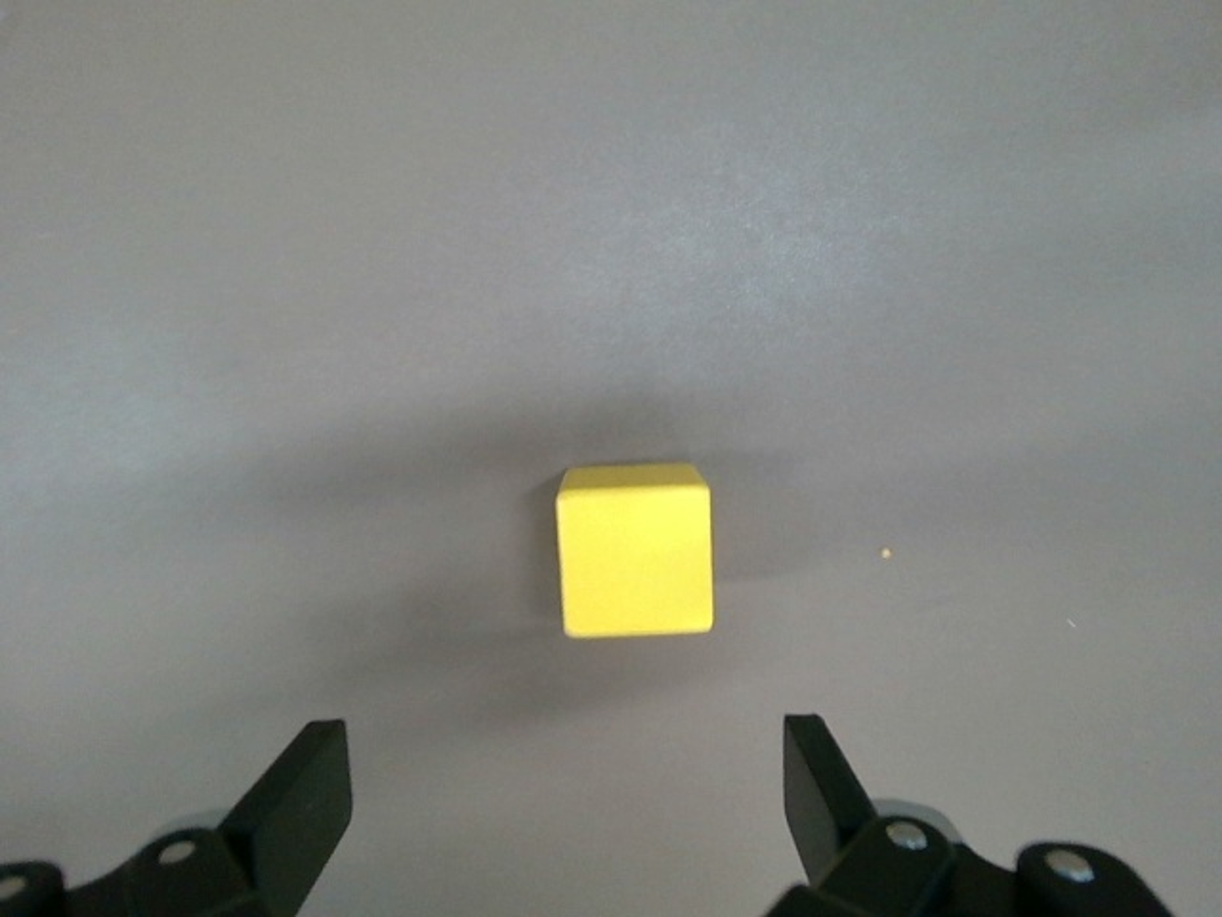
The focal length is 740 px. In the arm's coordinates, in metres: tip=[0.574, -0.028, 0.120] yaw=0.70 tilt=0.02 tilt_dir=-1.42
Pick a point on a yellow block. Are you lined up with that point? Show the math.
Yellow block: pixel (632, 551)
Spot straight below the gripper: (584, 604)
Error right in the image: about 0.017 m
Error up in the image: about 0.018 m
Image right, in the arm's axes = (cos(yaw), sin(yaw)) = (cos(0.70), sin(0.70)) = (0.765, 0.644)
Image up, in the arm's axes = (-sin(yaw), cos(yaw)) = (-0.644, 0.765)
Move = error right * image right + error up * image up = 0.017 * (0.765, 0.644) + 0.018 * (-0.644, 0.765) = (0.001, 0.025) m
Goal = tip + move = (0.574, -0.028) + (0.001, 0.025) = (0.575, -0.003) m
Length of the move = sqrt(0.001^2 + 0.025^2) = 0.025 m
Lined up (within 0.02 m)? 0.025 >= 0.02, so no
